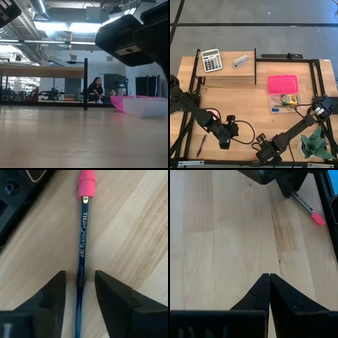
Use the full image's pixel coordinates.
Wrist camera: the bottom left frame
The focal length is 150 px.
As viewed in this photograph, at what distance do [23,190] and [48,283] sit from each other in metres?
0.06

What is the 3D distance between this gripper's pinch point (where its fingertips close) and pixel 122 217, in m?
0.05

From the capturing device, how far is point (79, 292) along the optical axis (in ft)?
0.35

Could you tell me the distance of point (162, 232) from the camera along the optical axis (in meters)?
0.11

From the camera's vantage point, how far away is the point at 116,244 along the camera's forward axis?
0.363ft

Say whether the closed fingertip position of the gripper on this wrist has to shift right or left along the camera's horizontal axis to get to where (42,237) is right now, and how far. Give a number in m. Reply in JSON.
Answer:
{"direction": "left", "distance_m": 0.026}

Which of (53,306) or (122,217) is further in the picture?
(122,217)

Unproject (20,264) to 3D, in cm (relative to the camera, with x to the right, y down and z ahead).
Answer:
(-4.6, 0.8, 10.3)

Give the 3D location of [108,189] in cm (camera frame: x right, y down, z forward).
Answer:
(1.7, -4.5, 10.7)

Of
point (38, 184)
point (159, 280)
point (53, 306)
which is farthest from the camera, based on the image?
point (159, 280)

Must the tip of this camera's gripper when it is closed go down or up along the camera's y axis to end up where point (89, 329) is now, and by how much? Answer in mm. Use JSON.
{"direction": "down", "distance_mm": 38}

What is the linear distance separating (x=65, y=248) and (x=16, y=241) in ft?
0.12

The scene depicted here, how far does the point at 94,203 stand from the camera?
10.7 cm

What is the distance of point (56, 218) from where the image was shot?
4.10 inches

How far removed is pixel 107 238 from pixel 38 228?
0.05 metres

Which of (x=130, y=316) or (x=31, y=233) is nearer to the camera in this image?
(x=130, y=316)

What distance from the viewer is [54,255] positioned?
106 millimetres

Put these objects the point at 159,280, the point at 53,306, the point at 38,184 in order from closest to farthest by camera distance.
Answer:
the point at 53,306 → the point at 38,184 → the point at 159,280

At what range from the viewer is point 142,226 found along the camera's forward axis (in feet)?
0.37

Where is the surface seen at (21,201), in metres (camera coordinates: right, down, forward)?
(-0.041, -0.034, 0.094)

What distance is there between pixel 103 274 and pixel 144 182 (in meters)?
0.07

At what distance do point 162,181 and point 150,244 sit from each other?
44mm

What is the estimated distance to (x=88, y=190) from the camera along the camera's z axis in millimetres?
101

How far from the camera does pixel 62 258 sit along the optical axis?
4.20 inches

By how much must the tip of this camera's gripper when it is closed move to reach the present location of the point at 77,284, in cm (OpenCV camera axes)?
(-0.2, 0.3, -0.2)

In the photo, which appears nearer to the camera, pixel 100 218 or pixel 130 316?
pixel 130 316

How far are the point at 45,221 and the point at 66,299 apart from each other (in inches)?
2.27
